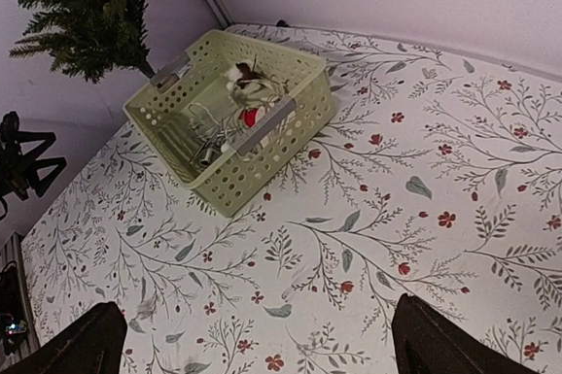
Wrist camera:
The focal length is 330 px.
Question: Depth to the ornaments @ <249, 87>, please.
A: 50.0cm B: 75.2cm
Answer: A

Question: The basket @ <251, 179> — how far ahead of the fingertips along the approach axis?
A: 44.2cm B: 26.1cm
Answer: B

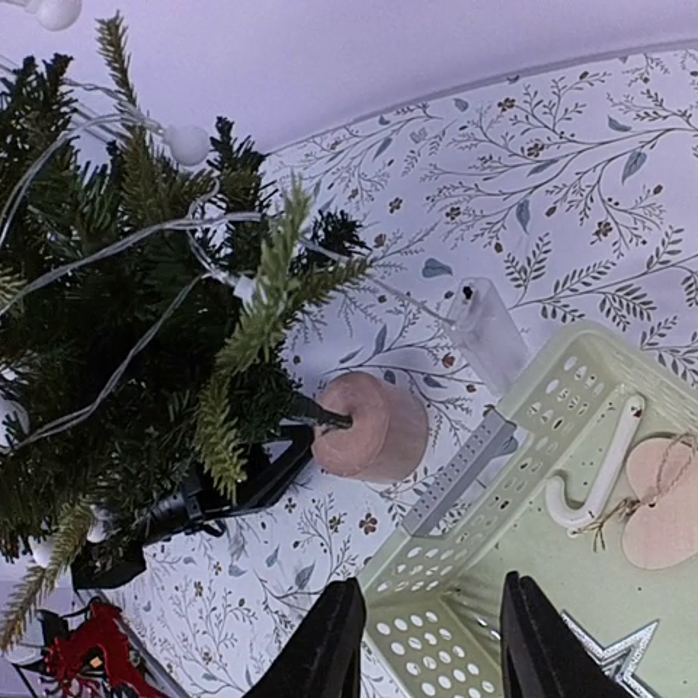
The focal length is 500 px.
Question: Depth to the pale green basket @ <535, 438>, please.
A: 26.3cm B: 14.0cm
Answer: A

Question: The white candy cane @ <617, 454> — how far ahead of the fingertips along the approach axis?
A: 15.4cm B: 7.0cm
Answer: A

